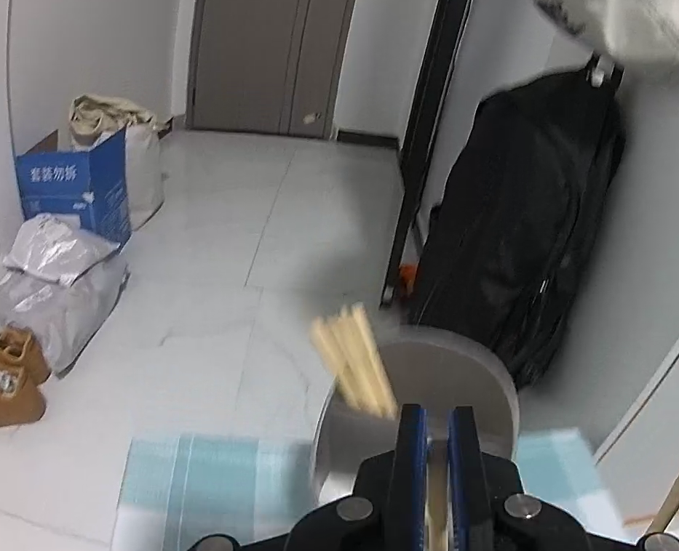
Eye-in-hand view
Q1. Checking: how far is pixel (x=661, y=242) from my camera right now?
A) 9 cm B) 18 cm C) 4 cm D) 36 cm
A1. D) 36 cm

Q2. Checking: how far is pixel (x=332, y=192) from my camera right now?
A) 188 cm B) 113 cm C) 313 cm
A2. A) 188 cm

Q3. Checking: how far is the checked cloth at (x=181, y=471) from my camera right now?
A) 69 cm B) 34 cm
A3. B) 34 cm

